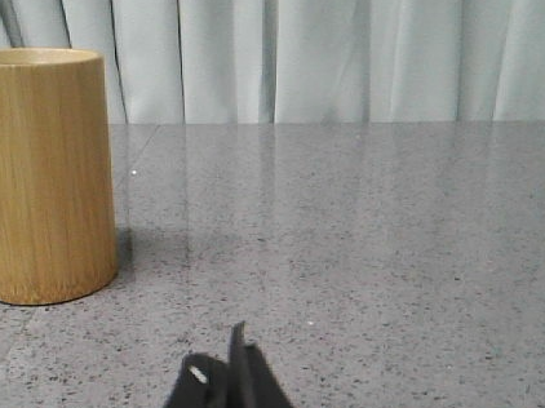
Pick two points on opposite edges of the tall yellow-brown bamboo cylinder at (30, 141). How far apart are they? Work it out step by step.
Real size ~ 15.1 cm
Edge pixels: (23, 48), (44, 304)
Apparent size = sqrt((44 - 23)**2 + (304 - 48)**2) = 257 px
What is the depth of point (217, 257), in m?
0.407
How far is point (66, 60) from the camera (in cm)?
37.0
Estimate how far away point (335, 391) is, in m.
0.275
